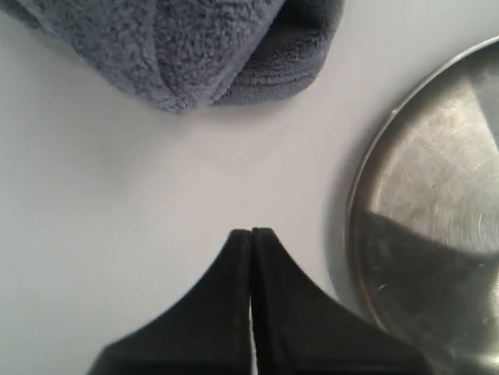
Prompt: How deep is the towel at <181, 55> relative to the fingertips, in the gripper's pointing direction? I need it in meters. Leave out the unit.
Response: 0.049

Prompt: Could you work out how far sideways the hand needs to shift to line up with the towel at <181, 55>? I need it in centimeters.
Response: left: 2.6

